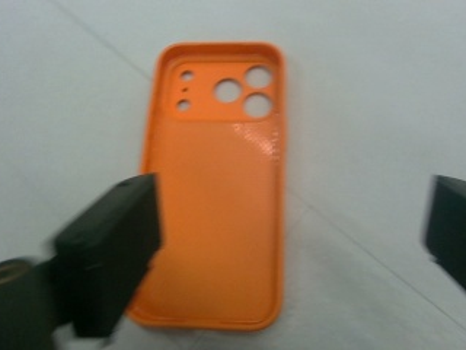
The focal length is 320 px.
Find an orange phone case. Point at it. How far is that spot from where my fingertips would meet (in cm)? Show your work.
Where the fingertips would meet: pixel (287, 199), depth ~ 11.2 cm
Orange phone case: pixel (210, 288), depth ~ 15.5 cm
Ahead = object depth - fingertip depth = 15.5 - 11.2 = 4.3 cm
Right of the fingertips ~ -3.4 cm
Down from the fingertips ~ 4.7 cm
Straight-line distance = sqrt(ahead**2 + right**2 + down**2) = sqrt(4.3**2 + (-3.4)**2 + 4.7**2) = 7.2 cm
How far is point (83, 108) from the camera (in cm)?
19.1
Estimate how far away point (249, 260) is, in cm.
15.8
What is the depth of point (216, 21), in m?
0.209
